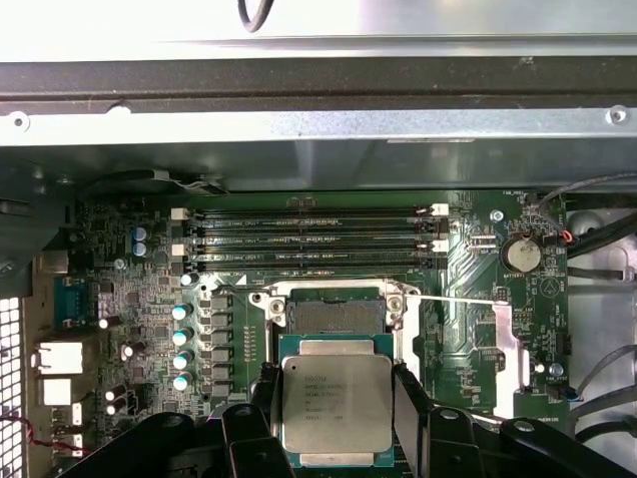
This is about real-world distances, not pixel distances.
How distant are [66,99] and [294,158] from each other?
89 millimetres

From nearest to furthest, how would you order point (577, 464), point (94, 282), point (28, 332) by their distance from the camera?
point (577, 464) → point (28, 332) → point (94, 282)

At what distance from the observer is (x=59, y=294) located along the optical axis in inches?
8.99

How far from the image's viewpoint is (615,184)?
0.780 ft

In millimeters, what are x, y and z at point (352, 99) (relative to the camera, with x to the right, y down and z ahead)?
(8, -32, 91)

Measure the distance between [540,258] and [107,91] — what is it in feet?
0.78

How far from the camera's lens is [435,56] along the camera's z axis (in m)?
0.09

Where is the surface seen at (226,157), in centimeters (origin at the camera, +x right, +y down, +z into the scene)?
(-3.8, -3.3, 16.4)

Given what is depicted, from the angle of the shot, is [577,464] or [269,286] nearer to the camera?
[577,464]

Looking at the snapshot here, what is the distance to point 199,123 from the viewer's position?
0.299 feet

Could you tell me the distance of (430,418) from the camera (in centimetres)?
10.4

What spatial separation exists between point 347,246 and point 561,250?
13.3cm

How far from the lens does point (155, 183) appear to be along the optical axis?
21.2 centimetres

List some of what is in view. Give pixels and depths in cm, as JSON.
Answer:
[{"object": "open socket", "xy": [332, 315], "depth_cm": 23.7}, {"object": "case wall", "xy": [319, 128], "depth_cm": 9.1}, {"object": "coin battery", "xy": [520, 254], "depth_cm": 23.6}, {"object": "cpu", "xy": [336, 403], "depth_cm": 14.9}]

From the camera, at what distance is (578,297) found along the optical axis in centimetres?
25.7

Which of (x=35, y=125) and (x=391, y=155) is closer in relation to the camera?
(x=35, y=125)

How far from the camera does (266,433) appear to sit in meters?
0.09

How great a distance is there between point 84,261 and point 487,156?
22.8cm
